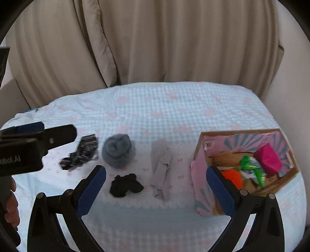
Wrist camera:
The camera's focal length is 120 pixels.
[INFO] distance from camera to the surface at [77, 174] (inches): 10.3
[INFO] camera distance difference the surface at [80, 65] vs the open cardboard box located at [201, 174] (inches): 11.2
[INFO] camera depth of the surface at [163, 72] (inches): 25.4
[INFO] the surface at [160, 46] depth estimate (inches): 20.3
